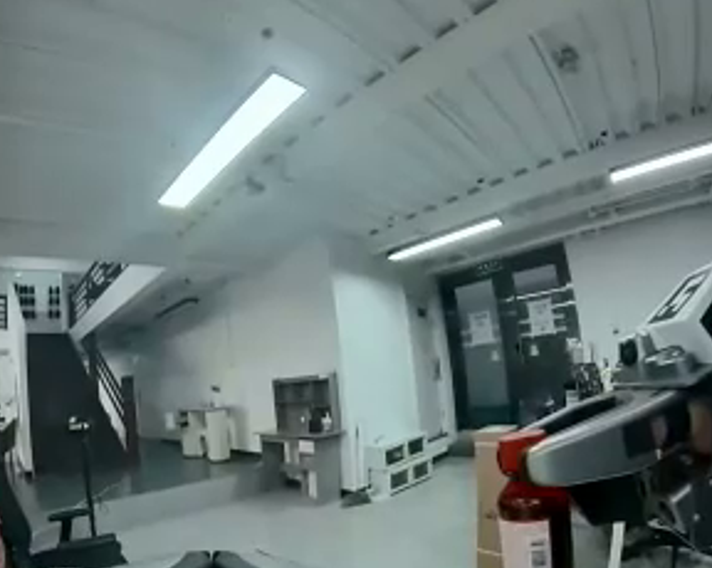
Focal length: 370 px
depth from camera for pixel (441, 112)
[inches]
107.8 inches
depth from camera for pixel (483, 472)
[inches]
77.3 inches
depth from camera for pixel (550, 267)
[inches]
211.5 inches
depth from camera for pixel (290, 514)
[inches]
122.3 inches
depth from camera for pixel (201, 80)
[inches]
75.5 inches
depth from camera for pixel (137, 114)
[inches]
77.7 inches
